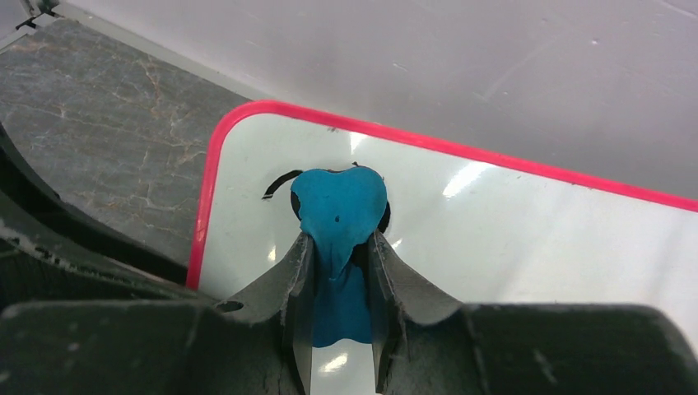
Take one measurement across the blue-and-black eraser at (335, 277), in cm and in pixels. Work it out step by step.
Actual span ≈ 6.4 cm
Edge pixels: (321, 169), (343, 337)
Apparent span = √((343 - 321)² + (337 - 169)²) = 169 px
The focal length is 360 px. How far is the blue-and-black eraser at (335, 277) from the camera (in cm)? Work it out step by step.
Distance from the camera = focal length · actual span / apparent span = 360 · 6.4 / 169 = 13.6 cm
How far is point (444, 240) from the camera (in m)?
0.161
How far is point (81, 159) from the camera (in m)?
0.351
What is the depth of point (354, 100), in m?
0.420
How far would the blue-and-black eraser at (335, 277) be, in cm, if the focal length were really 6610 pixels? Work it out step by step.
Distance from the camera = focal length · actual span / apparent span = 6610 · 6.4 / 169 = 250.3 cm
